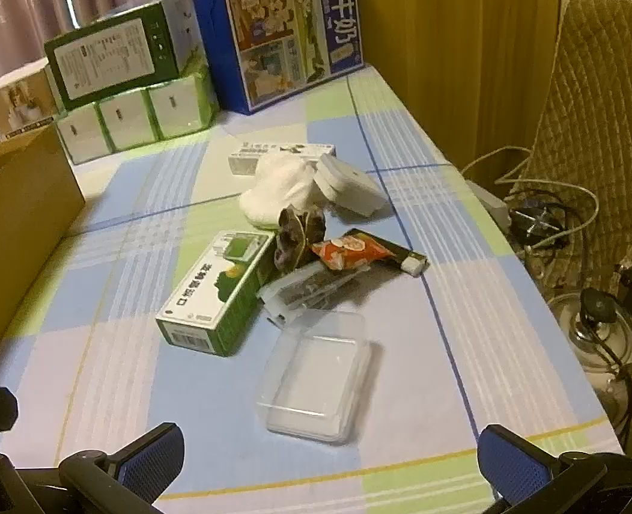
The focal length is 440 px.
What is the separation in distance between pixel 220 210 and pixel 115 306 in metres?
0.17

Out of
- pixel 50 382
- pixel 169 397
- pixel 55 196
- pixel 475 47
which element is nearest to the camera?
pixel 169 397

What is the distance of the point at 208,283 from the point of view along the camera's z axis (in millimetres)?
358

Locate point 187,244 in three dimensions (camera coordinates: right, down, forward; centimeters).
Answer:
(-13.6, -1.5, 46.2)

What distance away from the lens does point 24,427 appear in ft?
0.98

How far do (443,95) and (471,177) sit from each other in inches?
9.01

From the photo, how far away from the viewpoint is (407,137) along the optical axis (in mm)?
585

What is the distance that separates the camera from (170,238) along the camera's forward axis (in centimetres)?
47.7

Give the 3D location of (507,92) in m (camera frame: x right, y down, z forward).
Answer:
(0.447, -0.407, 0.957)

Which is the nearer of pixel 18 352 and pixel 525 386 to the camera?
pixel 525 386

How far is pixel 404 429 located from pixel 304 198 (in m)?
0.26

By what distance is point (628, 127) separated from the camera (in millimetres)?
633

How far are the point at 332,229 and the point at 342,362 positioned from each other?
16.7cm

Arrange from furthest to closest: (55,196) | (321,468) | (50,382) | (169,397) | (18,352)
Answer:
(55,196)
(18,352)
(50,382)
(169,397)
(321,468)

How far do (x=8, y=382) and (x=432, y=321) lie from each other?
38.8 cm

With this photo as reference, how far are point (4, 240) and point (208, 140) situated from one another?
34.1cm

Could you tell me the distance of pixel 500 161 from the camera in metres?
1.06

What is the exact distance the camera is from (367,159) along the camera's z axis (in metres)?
0.55

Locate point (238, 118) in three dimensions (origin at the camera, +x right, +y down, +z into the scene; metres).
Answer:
(-0.127, -0.229, 0.710)

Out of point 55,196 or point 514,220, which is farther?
point 514,220

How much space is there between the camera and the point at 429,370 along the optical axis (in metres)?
0.30

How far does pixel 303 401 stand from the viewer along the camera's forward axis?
0.959 feet

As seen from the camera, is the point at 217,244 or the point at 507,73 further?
the point at 507,73
